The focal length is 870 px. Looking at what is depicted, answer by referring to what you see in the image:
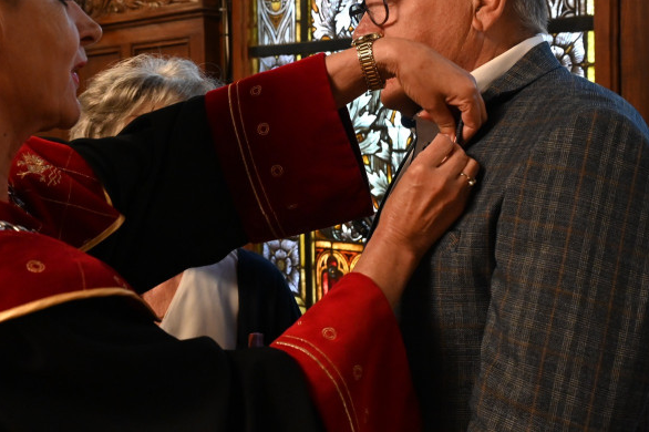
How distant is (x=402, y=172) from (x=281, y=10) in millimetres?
2345

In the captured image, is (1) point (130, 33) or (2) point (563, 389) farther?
(1) point (130, 33)

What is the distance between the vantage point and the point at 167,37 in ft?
12.8

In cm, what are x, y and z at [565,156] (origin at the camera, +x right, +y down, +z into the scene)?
(33, -8, 120)

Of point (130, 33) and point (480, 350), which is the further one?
point (130, 33)

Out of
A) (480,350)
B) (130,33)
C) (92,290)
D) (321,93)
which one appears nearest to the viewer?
(92,290)

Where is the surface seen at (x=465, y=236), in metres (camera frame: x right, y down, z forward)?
(0.21, 0.03, 1.27)

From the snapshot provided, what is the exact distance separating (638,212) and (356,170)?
57 cm

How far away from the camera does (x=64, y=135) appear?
14.7 feet

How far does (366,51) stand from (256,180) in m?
0.33

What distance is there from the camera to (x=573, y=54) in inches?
105

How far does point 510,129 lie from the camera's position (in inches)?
52.2

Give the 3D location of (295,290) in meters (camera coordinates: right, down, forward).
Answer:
(-0.12, 0.31, 3.64)

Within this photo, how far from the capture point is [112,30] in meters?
4.21

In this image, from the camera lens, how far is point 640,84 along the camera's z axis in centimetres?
247

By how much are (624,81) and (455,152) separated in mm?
1422

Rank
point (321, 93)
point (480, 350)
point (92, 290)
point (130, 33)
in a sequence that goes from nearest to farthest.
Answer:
point (92, 290), point (480, 350), point (321, 93), point (130, 33)

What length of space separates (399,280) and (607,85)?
1.56 m

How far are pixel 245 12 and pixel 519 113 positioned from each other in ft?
8.31

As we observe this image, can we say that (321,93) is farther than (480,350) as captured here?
Yes

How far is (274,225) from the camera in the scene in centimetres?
164

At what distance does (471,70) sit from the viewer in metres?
1.48

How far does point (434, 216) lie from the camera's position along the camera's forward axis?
49.8 inches
